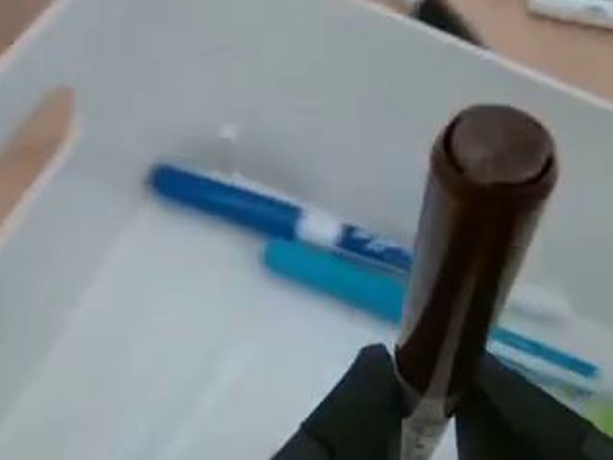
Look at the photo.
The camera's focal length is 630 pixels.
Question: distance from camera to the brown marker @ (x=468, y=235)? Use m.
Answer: About 0.058 m.

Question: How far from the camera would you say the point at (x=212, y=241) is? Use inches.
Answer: About 7.7 in from the camera.

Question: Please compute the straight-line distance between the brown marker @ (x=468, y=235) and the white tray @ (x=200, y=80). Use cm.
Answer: 13.2 cm

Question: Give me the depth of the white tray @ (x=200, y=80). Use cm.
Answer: I'd say 17.5 cm.

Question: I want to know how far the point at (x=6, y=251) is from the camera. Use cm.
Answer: It's roughly 14.2 cm from the lens.

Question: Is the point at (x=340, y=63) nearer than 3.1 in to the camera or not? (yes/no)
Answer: no

